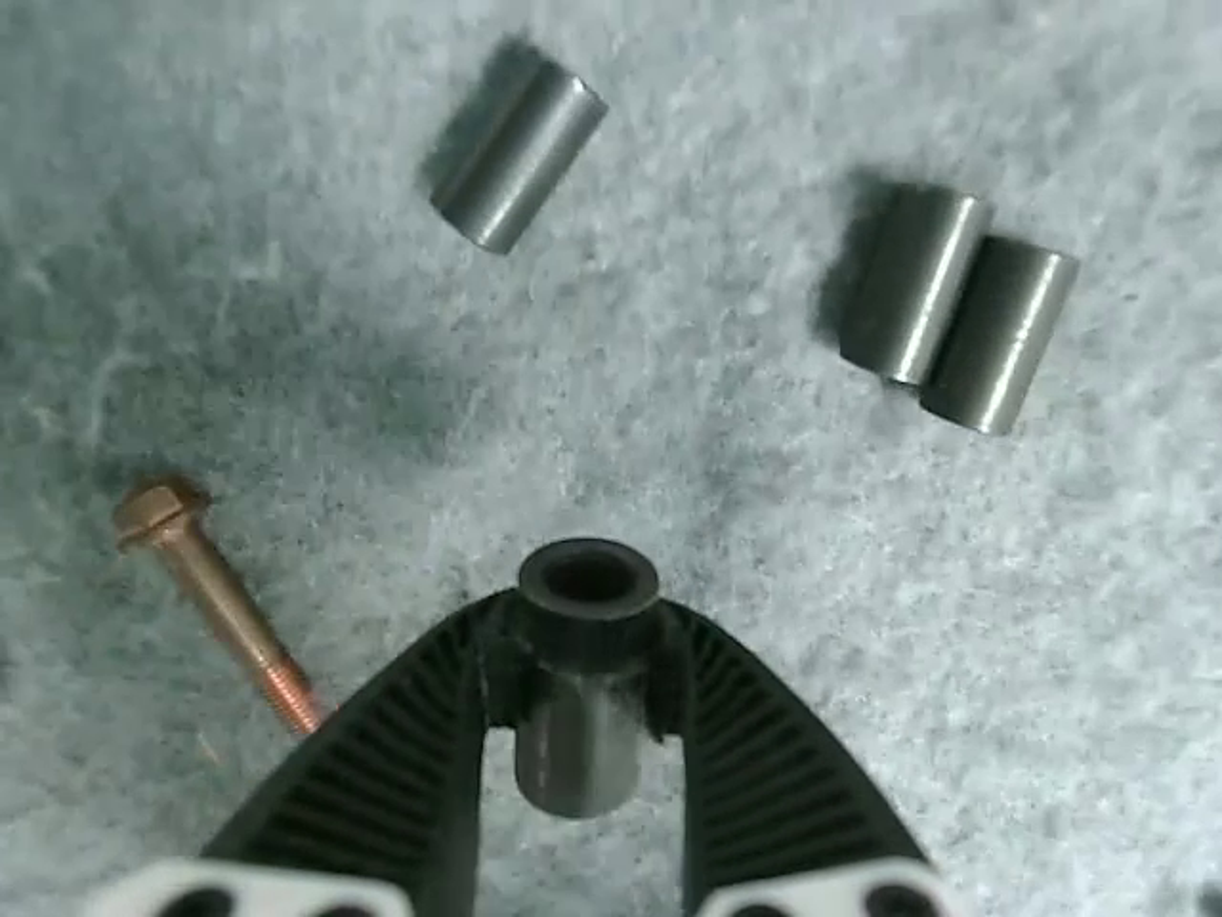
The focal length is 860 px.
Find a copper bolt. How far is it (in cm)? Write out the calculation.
Position in the image: (212, 597)
Endpoints: (136, 491), (303, 670)
Size in the image = sqrt((303 - 136)^2 + (670 - 491)^2) = 245 px
Real size: about 5.5 cm
Distance = focal length * real size / size in the image = 860 * 5.5 / 245 = 19.3 cm
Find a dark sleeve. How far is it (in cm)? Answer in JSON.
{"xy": [583, 694], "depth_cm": 10.8}
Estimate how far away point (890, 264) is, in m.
0.157
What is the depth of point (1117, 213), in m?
0.161
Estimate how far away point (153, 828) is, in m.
0.221
